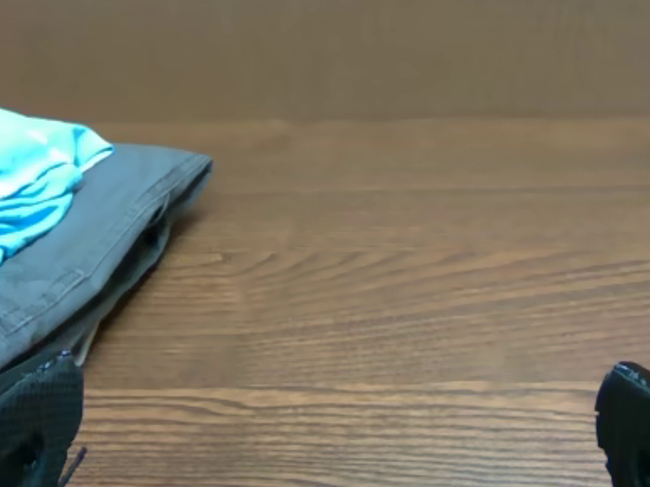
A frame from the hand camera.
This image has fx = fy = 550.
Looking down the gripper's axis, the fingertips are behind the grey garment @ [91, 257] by 188mm.
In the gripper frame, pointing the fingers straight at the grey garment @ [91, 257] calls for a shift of 143mm to the left and 97mm down.
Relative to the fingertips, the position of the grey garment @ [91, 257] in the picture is higher.
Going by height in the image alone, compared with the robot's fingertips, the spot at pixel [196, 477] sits lower.
